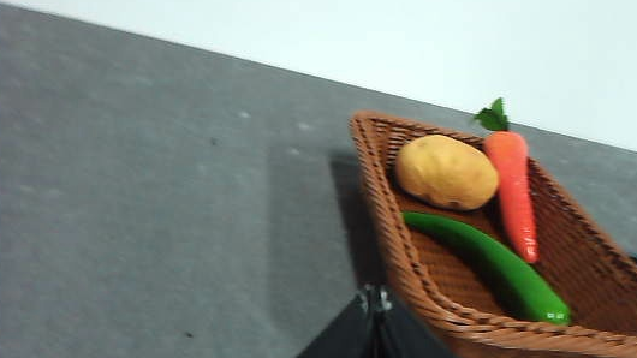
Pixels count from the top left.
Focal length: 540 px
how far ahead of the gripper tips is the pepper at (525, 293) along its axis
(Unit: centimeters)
19.8

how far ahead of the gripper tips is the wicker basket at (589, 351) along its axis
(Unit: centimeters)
12.5

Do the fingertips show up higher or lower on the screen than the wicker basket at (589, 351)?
higher

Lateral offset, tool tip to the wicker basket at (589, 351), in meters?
right by 0.112

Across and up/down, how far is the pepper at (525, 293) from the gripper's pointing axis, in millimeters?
right by 98, down by 114

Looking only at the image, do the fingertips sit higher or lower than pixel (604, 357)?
higher

